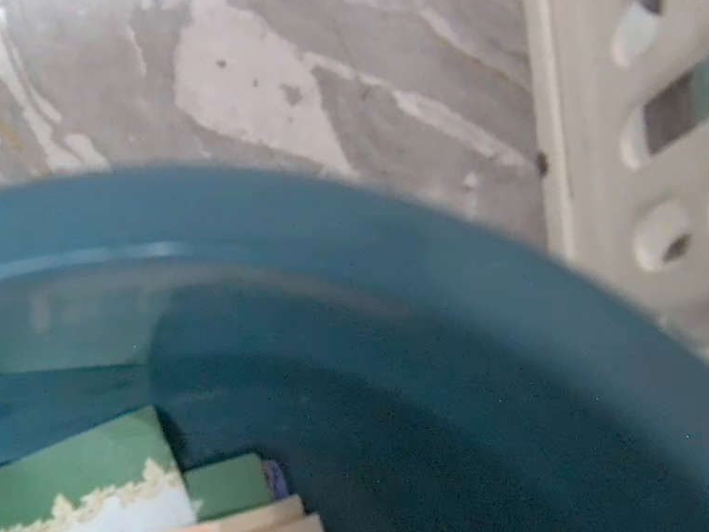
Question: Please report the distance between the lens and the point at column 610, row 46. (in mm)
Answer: The camera depth at the point at column 610, row 46 is 97 millimeters.

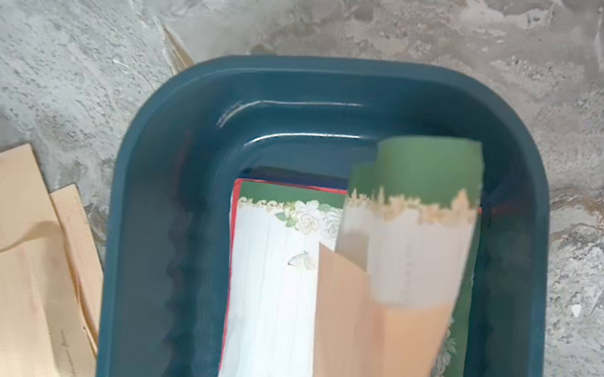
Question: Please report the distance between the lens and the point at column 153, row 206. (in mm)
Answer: The camera depth at the point at column 153, row 206 is 202 millimeters.

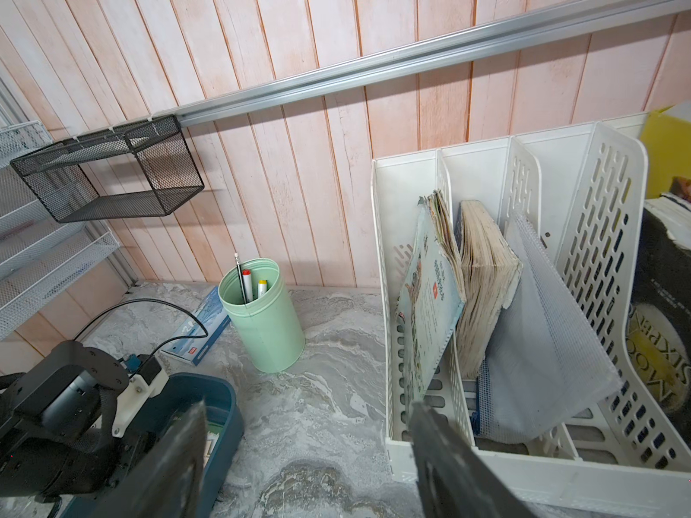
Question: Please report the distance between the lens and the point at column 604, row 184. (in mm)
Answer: The camera depth at the point at column 604, row 184 is 341 millimeters.

